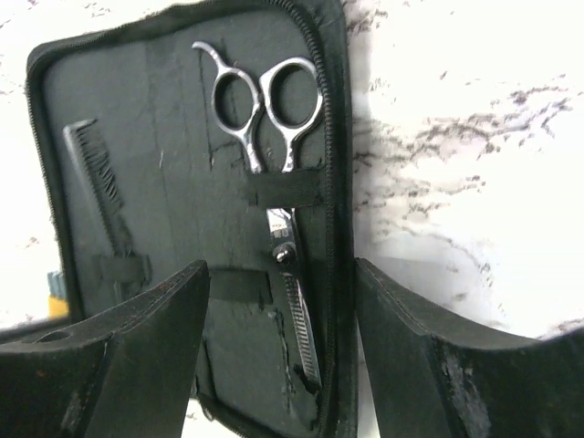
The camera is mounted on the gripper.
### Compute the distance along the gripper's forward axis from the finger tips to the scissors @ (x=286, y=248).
approximately 1 centimetre

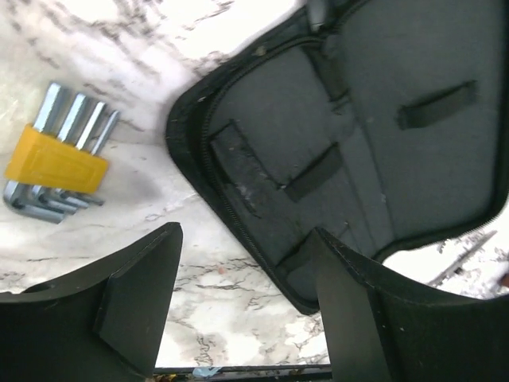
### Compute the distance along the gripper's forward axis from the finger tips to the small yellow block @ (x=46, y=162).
approximately 1 centimetre

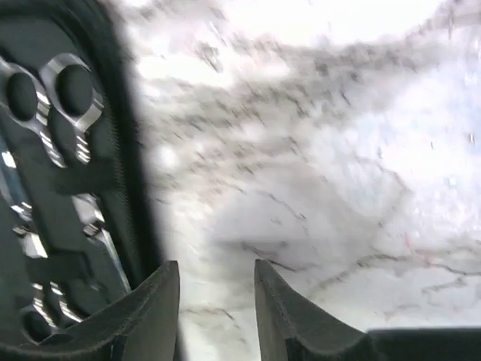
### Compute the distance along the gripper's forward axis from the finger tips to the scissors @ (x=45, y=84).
approximately 7 centimetres

